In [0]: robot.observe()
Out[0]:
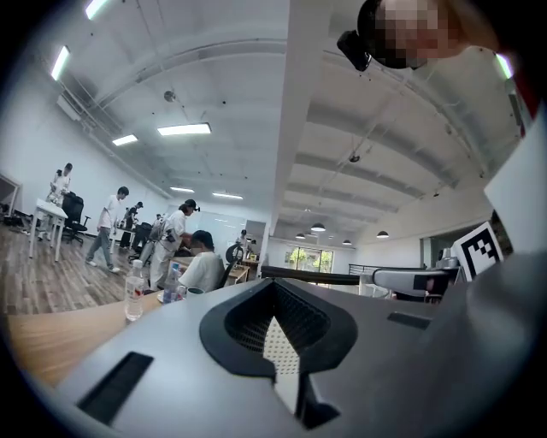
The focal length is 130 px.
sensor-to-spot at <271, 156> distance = 11.3 feet.
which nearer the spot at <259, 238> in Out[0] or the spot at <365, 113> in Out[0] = The spot at <365, 113> in Out[0].
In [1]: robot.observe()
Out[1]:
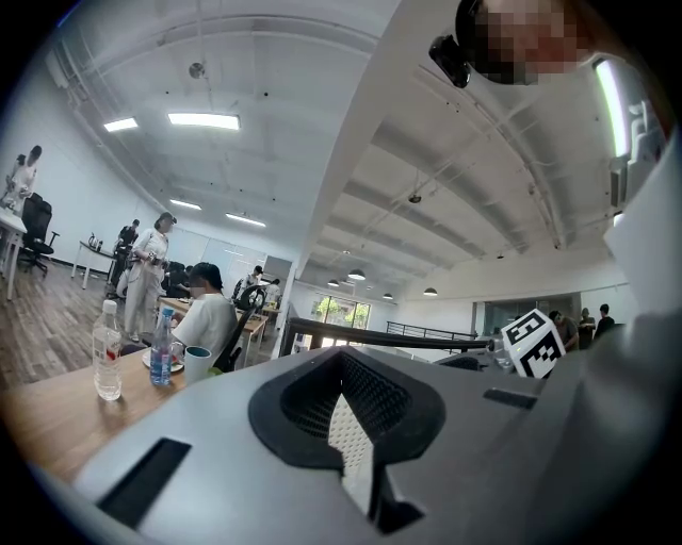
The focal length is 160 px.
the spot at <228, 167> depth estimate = 10.0 feet.
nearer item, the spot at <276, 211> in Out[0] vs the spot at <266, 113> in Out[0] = The spot at <266, 113> in Out[0].
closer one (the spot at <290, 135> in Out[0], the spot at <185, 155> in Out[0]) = The spot at <290, 135> in Out[0].
